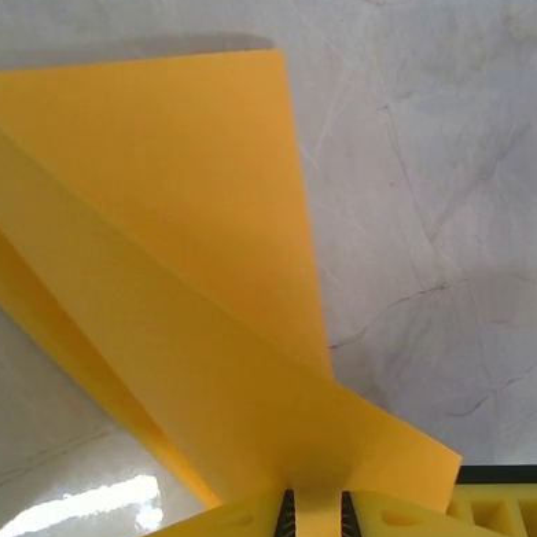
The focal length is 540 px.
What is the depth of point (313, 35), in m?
0.12
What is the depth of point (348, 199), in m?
0.13
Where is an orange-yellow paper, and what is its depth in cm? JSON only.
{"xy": [118, 198], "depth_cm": 9.2}
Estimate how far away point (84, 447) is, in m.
0.10
